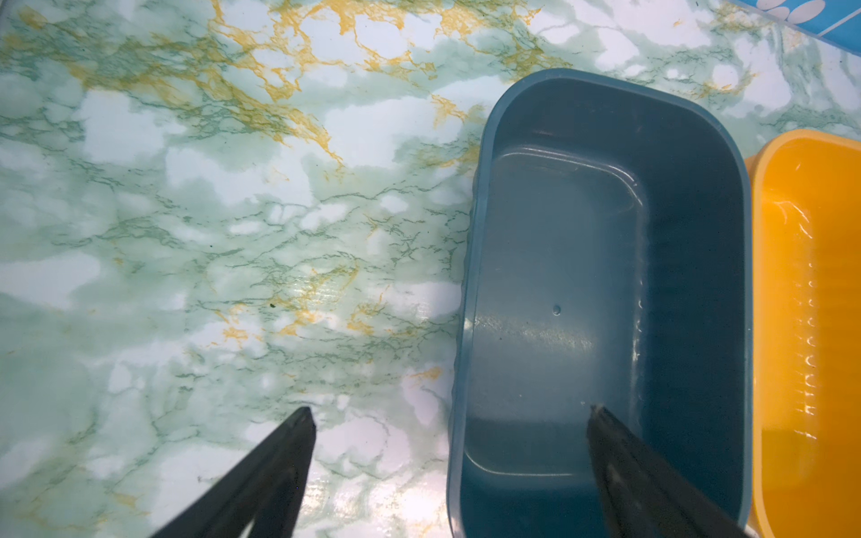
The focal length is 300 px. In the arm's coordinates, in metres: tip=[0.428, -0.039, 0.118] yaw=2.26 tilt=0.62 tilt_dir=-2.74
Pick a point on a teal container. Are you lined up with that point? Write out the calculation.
Teal container: at (608, 283)
Going straight down, the gripper lands at: (411, 355)
Offset right in the image ≈ 0.144 m
Offset up in the image ≈ 0.043 m
Image right, in the arm's axes = (cos(yaw), sin(yaw)) = (cos(2.26), sin(2.26)) = (-0.636, 0.772)
Image up, in the arm's axes = (-sin(yaw), cos(yaw)) = (-0.772, -0.636)
Move = offset right · image right + offset up · image up = 0.144 · (-0.636, 0.772) + 0.043 · (-0.772, -0.636) = (-0.125, 0.084) m
Target = tip + move = (0.428, -0.039) + (-0.125, 0.084) = (0.303, 0.045) m
Distance to move = √((-0.125)² + 0.084²) = 0.151 m
Lined up (within 0.02 m)? 0.151 ≥ 0.02, so no
